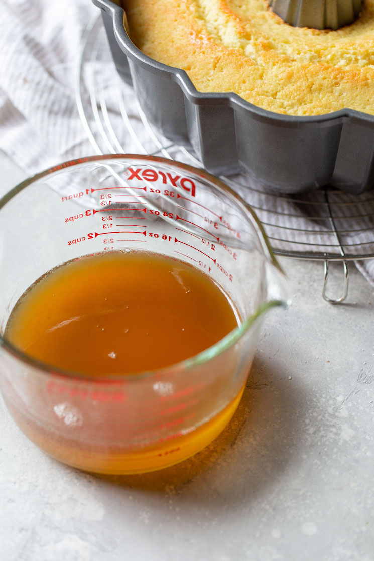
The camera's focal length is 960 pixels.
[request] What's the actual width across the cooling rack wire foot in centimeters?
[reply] 1.4 cm
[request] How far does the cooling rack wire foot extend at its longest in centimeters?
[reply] 2.5 cm
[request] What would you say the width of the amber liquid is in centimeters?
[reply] 11.5 cm
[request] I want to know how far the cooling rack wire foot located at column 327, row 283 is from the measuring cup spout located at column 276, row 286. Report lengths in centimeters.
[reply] 12.1 cm
